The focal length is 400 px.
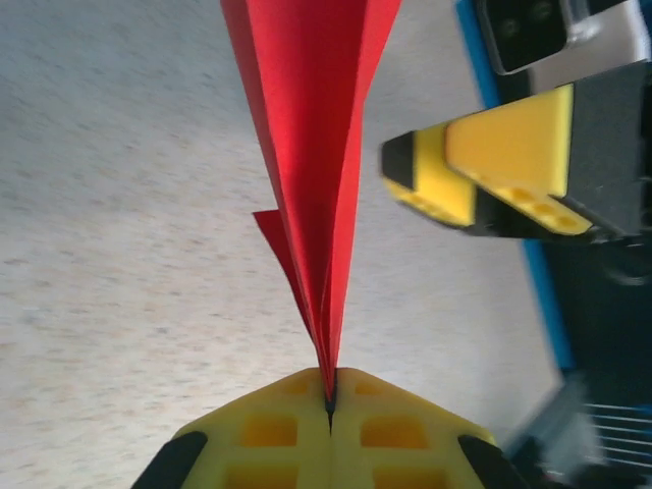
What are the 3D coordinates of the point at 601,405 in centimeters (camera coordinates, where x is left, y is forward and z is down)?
(-46.6, 66.3, 27.4)

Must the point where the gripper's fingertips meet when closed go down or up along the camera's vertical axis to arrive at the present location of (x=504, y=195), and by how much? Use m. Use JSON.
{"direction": "up", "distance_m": 0.052}

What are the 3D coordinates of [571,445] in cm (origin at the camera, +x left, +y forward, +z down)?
(-37.9, 60.7, 31.2)

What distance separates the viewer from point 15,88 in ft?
0.778

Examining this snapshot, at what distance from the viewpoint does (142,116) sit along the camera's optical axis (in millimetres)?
283

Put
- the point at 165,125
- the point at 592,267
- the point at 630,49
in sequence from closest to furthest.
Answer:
1. the point at 630,49
2. the point at 165,125
3. the point at 592,267

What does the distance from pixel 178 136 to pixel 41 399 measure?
192 mm

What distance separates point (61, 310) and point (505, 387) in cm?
51.8

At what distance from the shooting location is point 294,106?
81 mm

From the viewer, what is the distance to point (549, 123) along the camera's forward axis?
0.404 feet

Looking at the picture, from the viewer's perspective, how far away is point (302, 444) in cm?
6.1

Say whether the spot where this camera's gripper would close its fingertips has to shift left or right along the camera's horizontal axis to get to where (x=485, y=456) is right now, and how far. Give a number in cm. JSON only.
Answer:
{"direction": "right", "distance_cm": 2.2}

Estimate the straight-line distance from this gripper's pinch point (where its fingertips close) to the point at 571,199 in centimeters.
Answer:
9.7

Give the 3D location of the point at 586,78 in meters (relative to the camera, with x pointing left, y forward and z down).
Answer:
(-0.082, 0.123, -0.052)

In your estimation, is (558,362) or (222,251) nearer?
(222,251)

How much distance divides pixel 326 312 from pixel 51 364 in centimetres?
21.7

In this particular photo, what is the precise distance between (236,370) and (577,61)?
276 mm

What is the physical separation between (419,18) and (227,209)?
456 mm

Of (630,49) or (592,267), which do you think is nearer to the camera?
(630,49)

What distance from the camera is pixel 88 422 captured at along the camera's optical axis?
0.743 feet

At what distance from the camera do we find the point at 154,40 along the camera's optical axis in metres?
0.301

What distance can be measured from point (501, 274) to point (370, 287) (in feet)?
0.932

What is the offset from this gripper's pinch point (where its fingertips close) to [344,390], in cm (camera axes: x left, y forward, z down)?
(-0.2, -1.6, -0.6)

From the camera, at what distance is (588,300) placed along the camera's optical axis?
65.7 cm

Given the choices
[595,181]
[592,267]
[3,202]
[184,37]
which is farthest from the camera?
[592,267]

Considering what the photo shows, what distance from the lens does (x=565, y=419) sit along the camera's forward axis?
2.017 feet

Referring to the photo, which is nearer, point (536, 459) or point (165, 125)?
point (165, 125)
